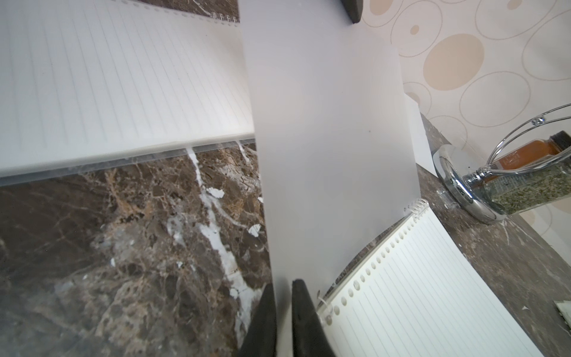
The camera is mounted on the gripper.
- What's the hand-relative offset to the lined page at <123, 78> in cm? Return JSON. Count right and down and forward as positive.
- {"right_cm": -13.0, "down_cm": -8.3, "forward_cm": 11.2}
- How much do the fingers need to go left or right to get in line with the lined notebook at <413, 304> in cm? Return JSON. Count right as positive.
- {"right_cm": 10.5}
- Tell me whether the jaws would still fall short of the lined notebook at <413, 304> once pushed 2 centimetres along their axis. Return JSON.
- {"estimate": true}
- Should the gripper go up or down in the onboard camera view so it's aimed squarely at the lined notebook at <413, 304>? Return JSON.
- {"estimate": "down"}
